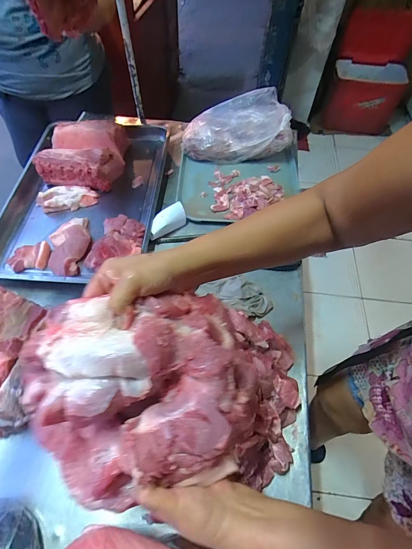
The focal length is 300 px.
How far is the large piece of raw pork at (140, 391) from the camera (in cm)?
32.7
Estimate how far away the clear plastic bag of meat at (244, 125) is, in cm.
88.4
